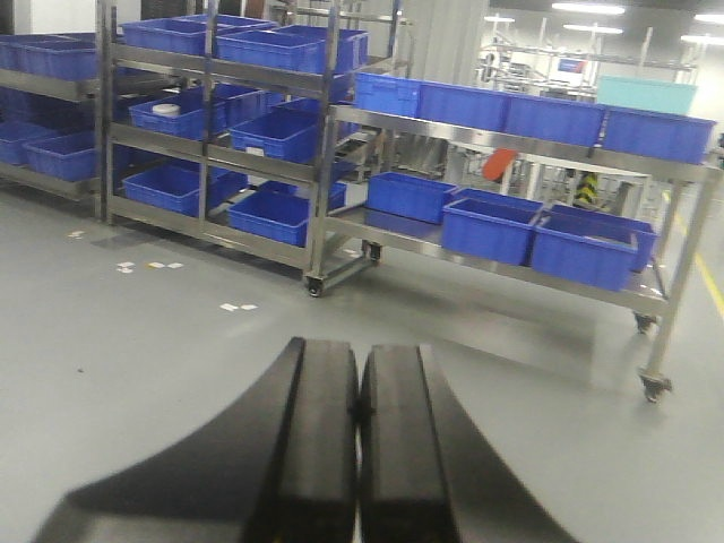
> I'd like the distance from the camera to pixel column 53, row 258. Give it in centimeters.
approx. 260.2 centimeters
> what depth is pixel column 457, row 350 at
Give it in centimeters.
approx. 223.2 centimeters
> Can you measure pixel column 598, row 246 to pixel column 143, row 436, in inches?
approx. 60.8 inches
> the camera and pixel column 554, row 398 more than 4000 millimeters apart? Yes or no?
no
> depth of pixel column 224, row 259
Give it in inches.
approx. 111.6 inches
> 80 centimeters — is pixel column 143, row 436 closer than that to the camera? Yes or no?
no
